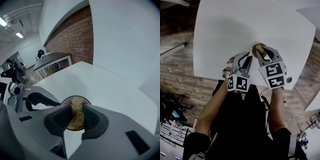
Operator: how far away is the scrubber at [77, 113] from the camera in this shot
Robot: Its depth is about 9.2 cm.
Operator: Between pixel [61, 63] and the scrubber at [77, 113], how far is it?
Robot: Straight line: 173.2 cm.
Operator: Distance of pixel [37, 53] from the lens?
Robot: Depth: 286.3 cm.
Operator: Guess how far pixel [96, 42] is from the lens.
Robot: 28.4 cm from the camera.
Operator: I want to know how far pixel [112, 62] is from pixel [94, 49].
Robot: ~17.5 cm
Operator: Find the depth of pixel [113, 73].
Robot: I'd say 29.9 cm.
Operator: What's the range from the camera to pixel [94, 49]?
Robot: 32.8 cm, roughly.
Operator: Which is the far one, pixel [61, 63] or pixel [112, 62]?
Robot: Pixel [61, 63], by depth.
